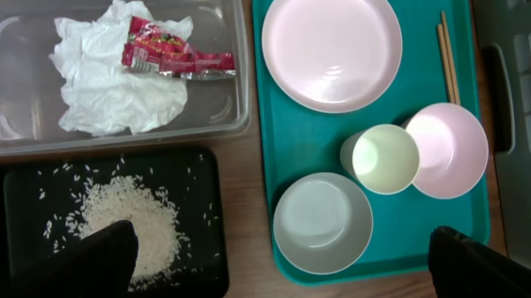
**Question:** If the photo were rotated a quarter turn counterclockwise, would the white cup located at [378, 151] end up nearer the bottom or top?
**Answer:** top

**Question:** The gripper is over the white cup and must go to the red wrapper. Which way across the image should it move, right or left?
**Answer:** left

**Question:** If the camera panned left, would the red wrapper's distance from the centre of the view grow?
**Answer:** no

